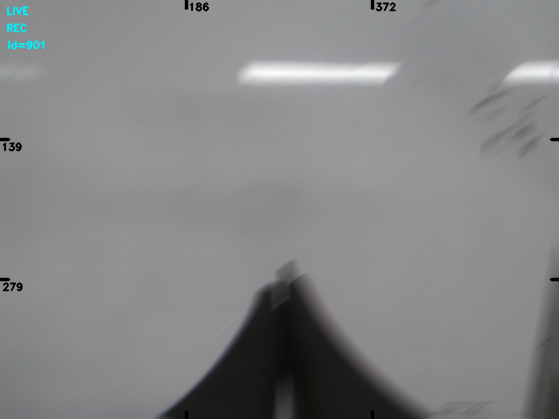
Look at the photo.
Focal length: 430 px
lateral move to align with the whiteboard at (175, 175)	Left 8.7 cm
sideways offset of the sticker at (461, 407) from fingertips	Right 16.6 cm
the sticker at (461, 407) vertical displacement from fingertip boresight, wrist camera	Down 25.0 cm
